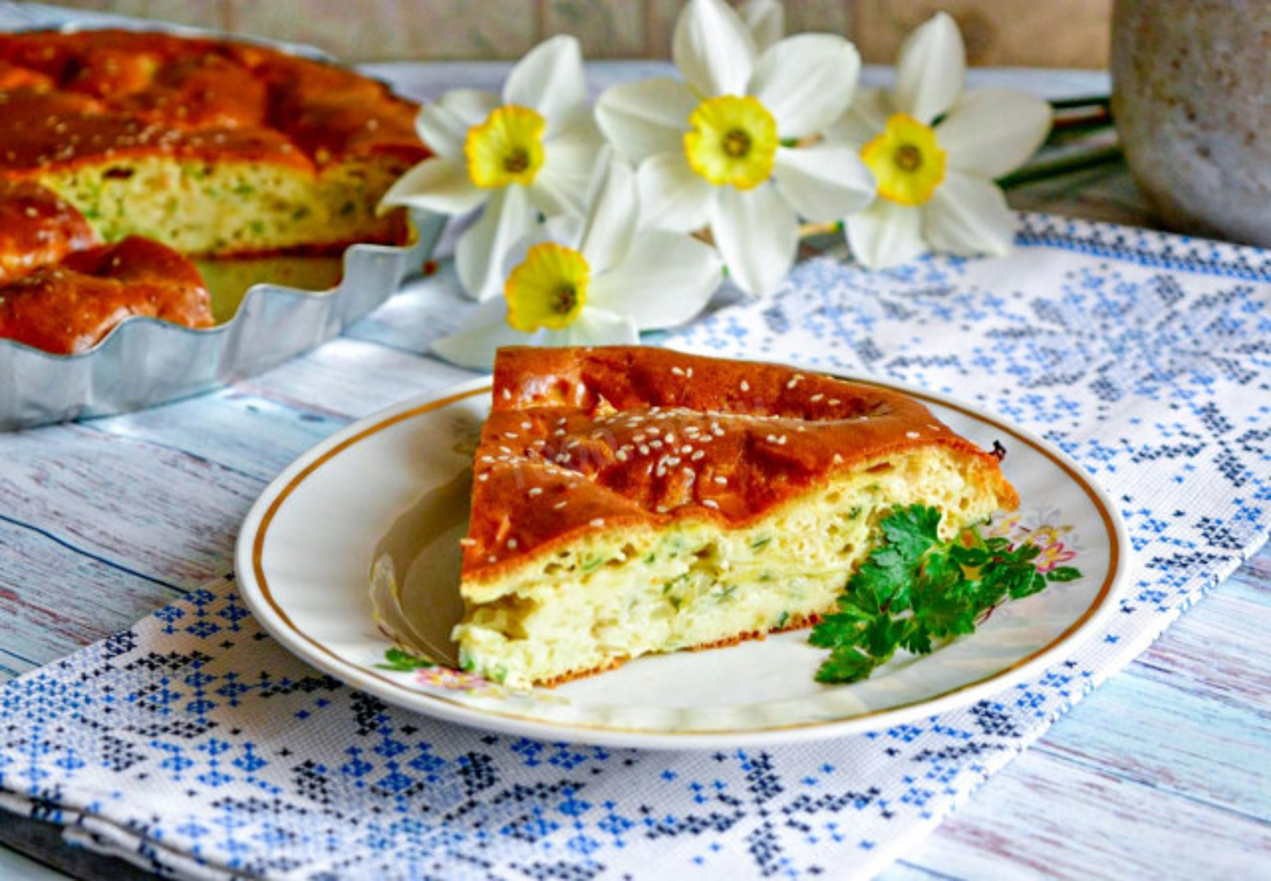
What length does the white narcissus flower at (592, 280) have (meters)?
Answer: 0.076
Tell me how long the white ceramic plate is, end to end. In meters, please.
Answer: 0.175
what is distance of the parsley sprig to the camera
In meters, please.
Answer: 0.452
